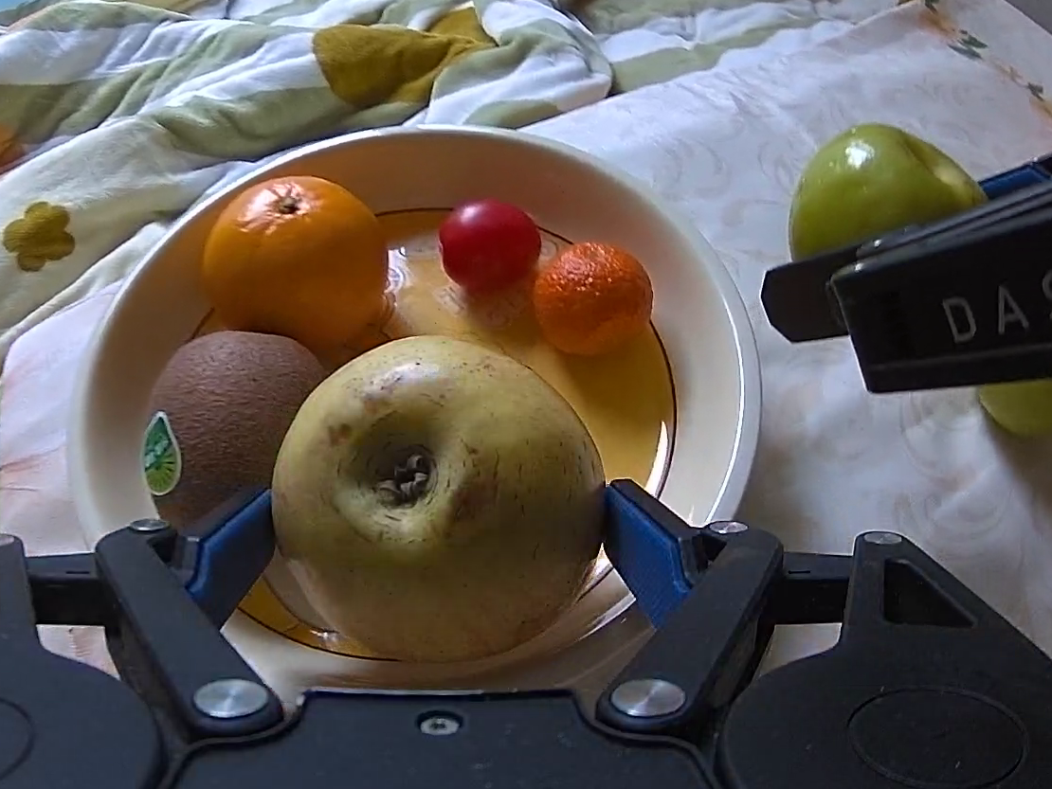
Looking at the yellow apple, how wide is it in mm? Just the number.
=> 61
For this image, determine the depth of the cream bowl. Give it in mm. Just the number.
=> 191
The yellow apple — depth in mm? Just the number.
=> 115
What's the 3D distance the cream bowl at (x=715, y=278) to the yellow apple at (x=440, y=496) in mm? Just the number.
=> 118
